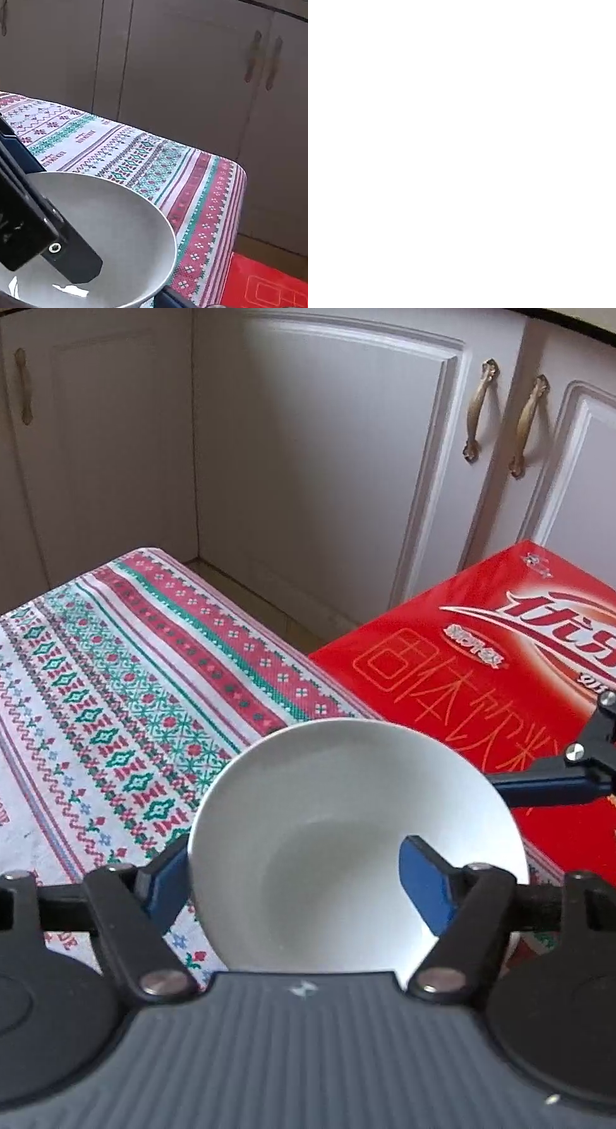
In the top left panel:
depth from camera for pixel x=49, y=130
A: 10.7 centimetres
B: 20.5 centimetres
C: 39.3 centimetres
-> C: 39.3 centimetres
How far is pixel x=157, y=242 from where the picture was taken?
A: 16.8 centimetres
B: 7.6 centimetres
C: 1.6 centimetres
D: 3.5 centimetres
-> A: 16.8 centimetres
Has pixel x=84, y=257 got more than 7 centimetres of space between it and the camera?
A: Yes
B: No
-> A: Yes
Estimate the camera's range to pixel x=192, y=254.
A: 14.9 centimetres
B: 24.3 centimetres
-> B: 24.3 centimetres
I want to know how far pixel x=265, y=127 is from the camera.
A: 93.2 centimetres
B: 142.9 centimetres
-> A: 93.2 centimetres
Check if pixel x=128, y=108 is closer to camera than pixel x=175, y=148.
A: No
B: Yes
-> A: No
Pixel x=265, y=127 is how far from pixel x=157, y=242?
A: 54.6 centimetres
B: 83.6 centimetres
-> B: 83.6 centimetres
